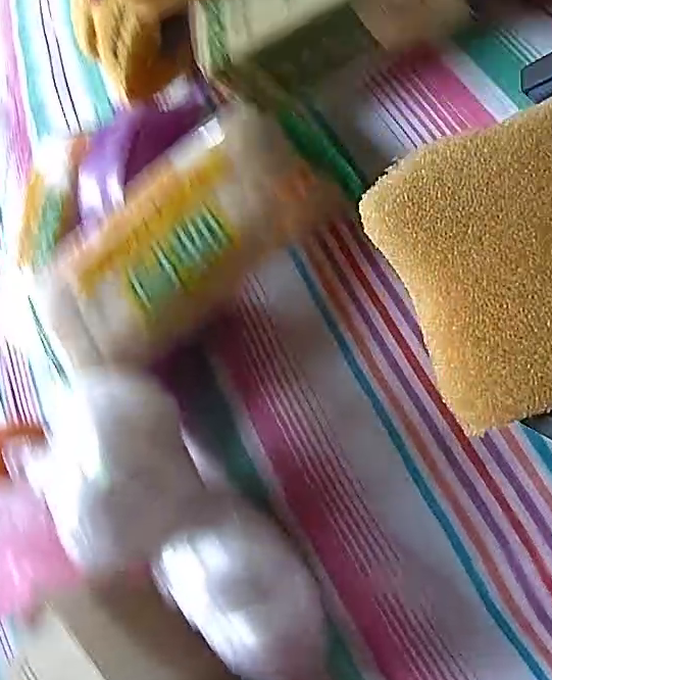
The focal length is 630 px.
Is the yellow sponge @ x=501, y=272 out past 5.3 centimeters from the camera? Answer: yep
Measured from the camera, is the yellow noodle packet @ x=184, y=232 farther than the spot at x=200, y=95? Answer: nope
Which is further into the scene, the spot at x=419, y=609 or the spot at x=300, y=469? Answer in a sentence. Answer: The spot at x=300, y=469 is more distant.
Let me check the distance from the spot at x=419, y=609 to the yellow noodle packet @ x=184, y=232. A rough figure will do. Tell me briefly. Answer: Just about 13 centimeters.
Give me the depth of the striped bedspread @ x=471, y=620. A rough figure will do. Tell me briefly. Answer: Roughly 15 centimeters.
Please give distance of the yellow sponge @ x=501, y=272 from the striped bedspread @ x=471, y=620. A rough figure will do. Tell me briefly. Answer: Roughly 10 centimeters in a straight line.
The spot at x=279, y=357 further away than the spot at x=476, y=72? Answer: yep
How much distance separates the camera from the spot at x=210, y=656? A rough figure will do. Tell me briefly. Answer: Close to 18 centimeters.
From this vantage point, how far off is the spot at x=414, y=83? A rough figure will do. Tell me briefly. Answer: Estimated at 18 centimeters.
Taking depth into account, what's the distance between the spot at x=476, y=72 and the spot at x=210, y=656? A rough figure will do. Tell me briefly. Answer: Around 20 centimeters.
